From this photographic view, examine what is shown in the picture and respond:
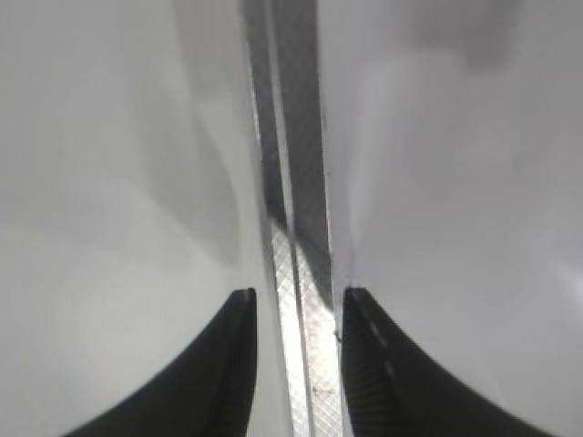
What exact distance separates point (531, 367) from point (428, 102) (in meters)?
0.098

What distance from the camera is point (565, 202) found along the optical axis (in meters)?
0.127

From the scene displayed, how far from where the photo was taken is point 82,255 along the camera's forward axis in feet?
0.420

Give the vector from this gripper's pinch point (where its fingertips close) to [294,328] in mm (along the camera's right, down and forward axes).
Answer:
(-2, 3, 18)

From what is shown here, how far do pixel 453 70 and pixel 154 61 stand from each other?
73 millimetres

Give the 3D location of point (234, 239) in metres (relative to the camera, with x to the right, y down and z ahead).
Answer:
(-0.016, 0.010, 0.128)

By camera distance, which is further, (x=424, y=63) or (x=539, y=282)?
(x=539, y=282)

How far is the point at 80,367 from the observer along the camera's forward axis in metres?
0.143

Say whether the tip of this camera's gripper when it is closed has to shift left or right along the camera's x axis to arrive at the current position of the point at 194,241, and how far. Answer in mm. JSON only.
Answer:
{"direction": "left", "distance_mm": 30}

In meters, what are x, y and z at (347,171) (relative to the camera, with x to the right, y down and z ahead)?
(0.015, -0.009, 0.120)

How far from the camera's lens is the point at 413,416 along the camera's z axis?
2.57 inches

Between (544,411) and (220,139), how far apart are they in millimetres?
145

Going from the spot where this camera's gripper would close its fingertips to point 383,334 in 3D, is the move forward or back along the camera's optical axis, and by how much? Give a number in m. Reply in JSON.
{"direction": "back", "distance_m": 0.028}

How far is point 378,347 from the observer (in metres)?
0.087

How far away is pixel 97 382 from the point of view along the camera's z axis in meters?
0.146

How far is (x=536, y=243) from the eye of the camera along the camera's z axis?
0.132 m

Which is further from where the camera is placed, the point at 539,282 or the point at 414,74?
the point at 539,282

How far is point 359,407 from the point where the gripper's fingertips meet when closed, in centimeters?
2.7

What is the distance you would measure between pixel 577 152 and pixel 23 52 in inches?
5.60

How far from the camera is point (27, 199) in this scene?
0.396ft

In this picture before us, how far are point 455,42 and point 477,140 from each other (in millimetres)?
26

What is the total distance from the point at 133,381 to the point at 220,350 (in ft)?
0.254

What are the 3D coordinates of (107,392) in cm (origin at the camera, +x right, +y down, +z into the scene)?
(-6.0, 6.2, 14.8)

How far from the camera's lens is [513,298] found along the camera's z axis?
0.455 feet

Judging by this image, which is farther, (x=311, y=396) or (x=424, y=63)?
(x=311, y=396)
